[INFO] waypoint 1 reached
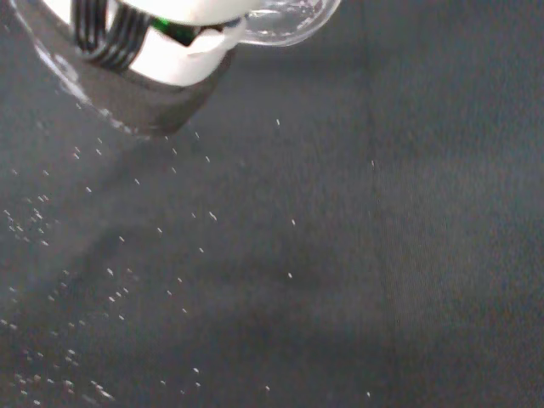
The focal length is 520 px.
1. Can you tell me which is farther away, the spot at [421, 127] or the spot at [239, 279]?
The spot at [421, 127]
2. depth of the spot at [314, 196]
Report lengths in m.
0.221 m
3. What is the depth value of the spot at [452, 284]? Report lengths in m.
0.193 m
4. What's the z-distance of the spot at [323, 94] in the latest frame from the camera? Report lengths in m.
0.252 m
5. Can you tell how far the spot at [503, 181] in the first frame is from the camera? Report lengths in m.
0.215 m
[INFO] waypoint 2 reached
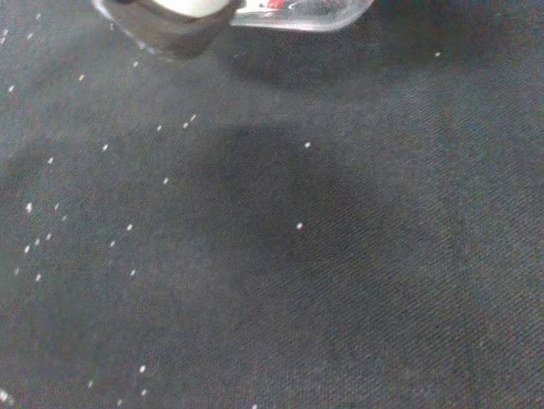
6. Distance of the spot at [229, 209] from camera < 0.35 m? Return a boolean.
True
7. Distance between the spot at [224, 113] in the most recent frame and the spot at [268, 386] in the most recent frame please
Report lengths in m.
0.078 m
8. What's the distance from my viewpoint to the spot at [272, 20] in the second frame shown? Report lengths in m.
0.162 m
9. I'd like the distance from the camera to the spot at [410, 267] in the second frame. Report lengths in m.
0.124 m
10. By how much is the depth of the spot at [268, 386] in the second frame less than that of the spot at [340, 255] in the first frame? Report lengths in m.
0.088 m
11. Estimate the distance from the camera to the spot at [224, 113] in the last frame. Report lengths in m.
0.154 m
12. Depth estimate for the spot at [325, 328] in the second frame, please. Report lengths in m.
0.120 m
